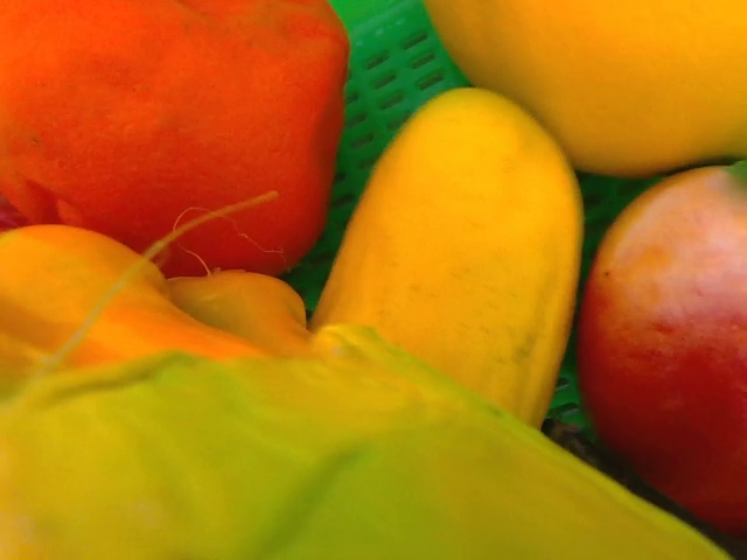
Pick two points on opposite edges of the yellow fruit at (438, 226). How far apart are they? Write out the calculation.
True size ≈ 5.6 cm
Edges: (363, 194), (576, 285)
Size in pixels = √((576 - 363)² + (285 - 194)²) = 232 px
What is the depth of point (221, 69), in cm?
12.0
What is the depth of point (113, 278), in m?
0.09
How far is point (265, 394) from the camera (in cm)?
7.0
